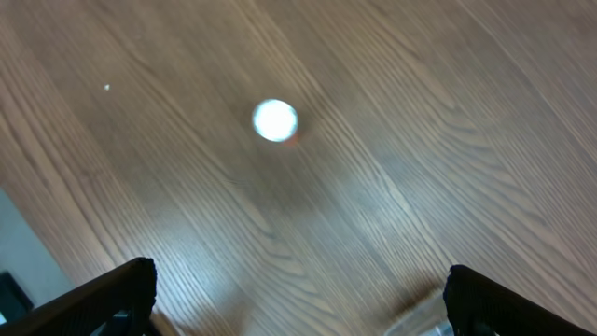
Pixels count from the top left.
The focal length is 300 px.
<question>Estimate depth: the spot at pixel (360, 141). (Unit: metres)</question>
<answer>0.384</answer>
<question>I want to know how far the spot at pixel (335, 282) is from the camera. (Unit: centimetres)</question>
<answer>38.7</answer>
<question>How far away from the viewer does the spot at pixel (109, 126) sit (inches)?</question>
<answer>15.7</answer>
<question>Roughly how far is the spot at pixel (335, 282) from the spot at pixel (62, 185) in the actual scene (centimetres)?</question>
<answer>38.4</answer>
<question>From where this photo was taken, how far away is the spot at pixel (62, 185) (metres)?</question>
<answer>0.403</answer>
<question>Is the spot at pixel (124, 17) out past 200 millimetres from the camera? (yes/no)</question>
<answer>yes</answer>
